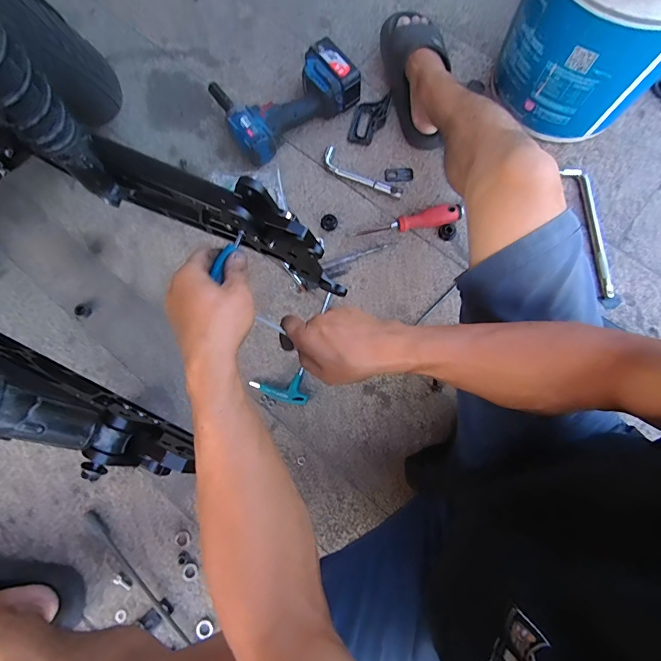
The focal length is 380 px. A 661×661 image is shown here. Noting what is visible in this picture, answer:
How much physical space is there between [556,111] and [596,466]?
0.613 metres

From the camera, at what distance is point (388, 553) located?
431 mm

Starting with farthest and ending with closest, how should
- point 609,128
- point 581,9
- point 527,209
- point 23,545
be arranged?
point 609,128 > point 23,545 > point 581,9 > point 527,209

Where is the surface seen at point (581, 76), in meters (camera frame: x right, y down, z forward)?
(0.375, -0.381, 0.572)

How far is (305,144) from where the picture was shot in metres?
0.724

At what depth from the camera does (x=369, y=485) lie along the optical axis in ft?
1.951

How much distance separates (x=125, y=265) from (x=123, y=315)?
92 millimetres

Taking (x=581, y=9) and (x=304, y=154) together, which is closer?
(x=581, y=9)

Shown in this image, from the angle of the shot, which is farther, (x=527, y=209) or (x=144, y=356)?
(x=144, y=356)

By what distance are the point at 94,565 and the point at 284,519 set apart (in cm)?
47.9

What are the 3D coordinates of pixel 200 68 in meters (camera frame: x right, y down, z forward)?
(-0.258, -0.523, 0.762)

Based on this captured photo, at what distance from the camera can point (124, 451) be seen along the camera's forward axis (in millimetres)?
310

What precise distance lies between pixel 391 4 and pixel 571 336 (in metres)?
0.801

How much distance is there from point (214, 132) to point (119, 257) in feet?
0.986

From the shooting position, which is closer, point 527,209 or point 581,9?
point 527,209

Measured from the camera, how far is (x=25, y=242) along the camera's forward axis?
69.7cm

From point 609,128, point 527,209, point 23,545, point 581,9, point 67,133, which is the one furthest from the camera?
point 609,128

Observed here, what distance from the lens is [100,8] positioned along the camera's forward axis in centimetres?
79.6

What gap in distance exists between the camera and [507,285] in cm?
40.6

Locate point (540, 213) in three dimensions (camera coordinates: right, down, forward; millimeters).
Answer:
(216, -121, 393)

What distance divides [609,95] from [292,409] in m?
0.712

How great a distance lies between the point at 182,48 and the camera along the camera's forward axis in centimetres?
76.7

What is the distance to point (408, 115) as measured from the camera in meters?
0.704
